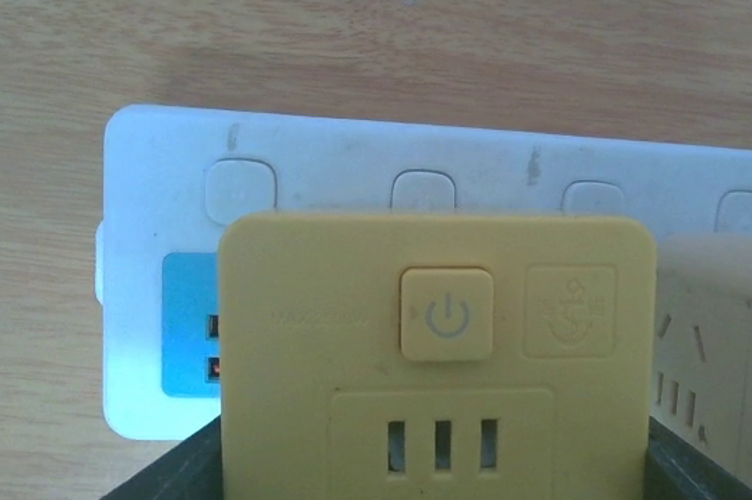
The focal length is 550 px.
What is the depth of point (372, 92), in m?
0.155
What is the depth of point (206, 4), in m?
0.148
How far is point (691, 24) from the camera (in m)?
0.165
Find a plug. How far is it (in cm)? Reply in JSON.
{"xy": [435, 375], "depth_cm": 7.4}
